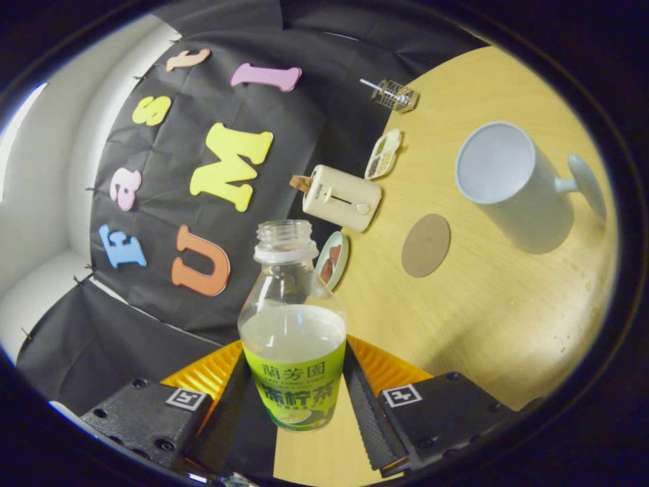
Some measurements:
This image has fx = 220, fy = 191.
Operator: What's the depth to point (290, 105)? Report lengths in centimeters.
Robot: about 64.4 cm
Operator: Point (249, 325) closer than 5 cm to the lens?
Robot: no
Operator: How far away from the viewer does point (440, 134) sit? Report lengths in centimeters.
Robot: about 32.6 cm
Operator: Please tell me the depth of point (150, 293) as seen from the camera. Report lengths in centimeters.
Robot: about 78.7 cm
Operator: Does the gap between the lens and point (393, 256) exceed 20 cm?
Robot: yes
